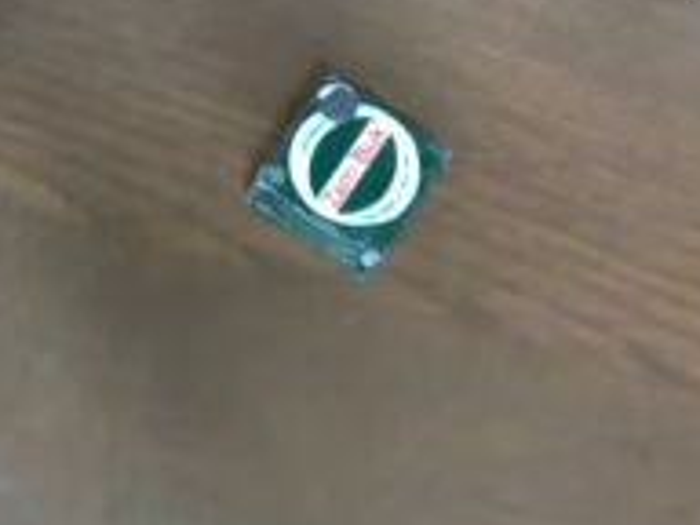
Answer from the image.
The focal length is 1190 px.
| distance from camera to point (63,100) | 50.5 cm |
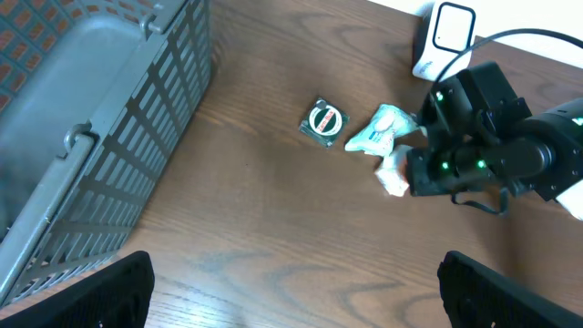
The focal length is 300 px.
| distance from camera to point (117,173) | 27.6 cm |
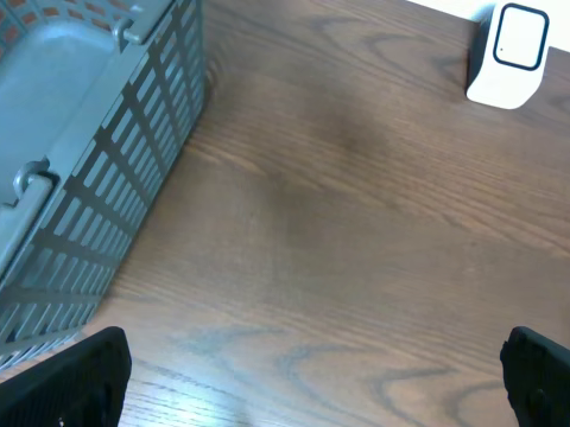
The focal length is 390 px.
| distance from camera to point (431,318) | 47.7 cm |
